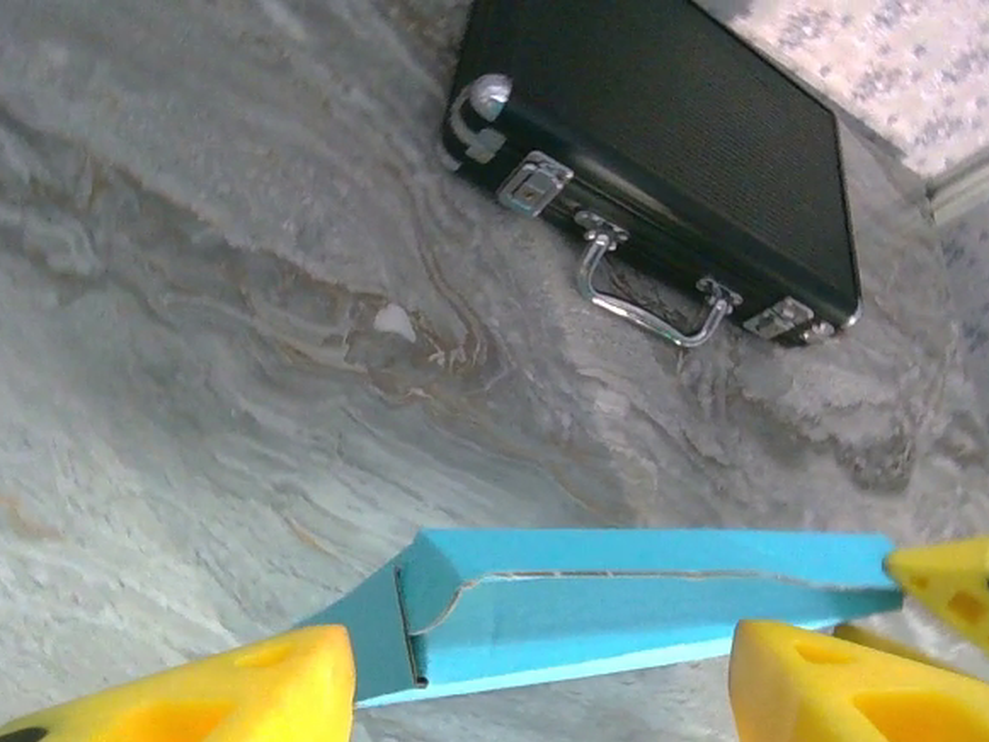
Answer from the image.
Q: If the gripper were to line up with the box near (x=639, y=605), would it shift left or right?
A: I'm going with right.
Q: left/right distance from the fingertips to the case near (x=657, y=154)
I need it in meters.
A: For the case near (x=657, y=154): 0.068 m right.
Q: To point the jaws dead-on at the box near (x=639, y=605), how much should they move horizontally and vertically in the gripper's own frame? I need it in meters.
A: Move 0.027 m right and 0.052 m down.
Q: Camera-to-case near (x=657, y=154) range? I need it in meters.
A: Around 0.378 m.
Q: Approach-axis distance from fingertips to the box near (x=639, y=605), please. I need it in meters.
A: 0.070 m ahead.
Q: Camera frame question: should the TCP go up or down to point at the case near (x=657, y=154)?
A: Head up to aim at the case near (x=657, y=154).
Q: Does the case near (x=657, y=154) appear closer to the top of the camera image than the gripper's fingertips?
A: Yes.
